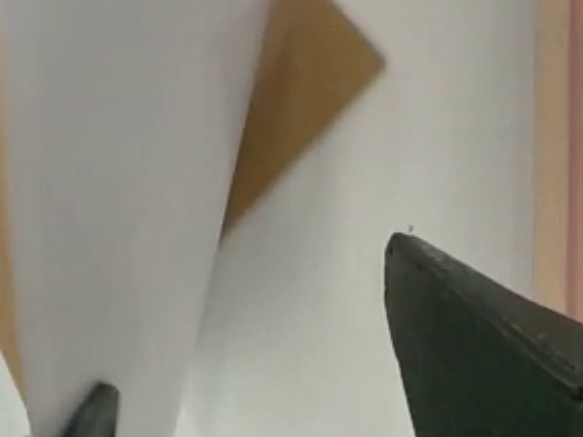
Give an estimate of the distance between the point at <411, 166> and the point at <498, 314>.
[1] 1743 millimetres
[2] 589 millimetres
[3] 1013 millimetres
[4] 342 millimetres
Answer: [4] 342 millimetres
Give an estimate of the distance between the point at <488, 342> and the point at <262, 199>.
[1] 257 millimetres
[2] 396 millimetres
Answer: [2] 396 millimetres
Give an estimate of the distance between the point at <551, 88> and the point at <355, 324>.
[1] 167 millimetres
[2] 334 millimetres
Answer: [1] 167 millimetres
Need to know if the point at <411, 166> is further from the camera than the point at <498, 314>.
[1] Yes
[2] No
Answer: [1] Yes
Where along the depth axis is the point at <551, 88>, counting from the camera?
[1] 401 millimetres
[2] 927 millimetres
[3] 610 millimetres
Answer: [1] 401 millimetres
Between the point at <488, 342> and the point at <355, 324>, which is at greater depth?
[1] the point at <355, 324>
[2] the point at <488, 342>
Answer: [1] the point at <355, 324>
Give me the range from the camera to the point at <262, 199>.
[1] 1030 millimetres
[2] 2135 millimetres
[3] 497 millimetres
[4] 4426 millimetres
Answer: [3] 497 millimetres
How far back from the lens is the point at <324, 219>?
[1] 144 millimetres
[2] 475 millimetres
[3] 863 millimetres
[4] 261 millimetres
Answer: [2] 475 millimetres
